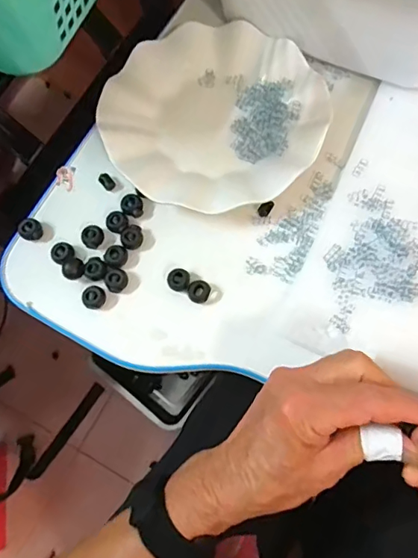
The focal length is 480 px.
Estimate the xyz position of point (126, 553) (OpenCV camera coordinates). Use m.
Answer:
(-0.051, 0.170, 0.302)

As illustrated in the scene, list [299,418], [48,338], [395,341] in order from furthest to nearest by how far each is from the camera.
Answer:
[48,338] > [395,341] > [299,418]

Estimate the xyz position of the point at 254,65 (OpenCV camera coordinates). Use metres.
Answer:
(0.040, -0.192, 0.423)

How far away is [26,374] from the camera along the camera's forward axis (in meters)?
1.025

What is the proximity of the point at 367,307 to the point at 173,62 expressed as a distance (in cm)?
27.2

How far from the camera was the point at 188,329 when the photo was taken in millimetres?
370

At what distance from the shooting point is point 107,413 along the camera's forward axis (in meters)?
0.992

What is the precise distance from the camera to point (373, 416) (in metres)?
0.270

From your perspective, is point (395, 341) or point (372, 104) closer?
point (395, 341)

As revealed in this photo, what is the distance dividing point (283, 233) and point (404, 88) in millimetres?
170

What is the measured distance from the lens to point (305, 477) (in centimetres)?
27.8

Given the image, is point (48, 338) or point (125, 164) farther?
point (48, 338)

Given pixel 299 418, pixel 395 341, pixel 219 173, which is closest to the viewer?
pixel 299 418

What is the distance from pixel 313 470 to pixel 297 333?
11.0 cm

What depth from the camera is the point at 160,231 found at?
393 mm

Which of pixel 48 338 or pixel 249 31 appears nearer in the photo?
pixel 249 31

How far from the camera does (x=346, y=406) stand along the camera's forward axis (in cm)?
26.9

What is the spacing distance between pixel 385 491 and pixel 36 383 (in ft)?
2.576

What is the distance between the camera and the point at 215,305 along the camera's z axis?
1.225 feet

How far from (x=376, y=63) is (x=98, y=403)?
83.2cm

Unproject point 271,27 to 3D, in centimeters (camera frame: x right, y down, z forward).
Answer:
(5.5, -22.2, 41.3)

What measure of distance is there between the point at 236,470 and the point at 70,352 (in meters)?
0.800

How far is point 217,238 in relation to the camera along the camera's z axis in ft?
1.264
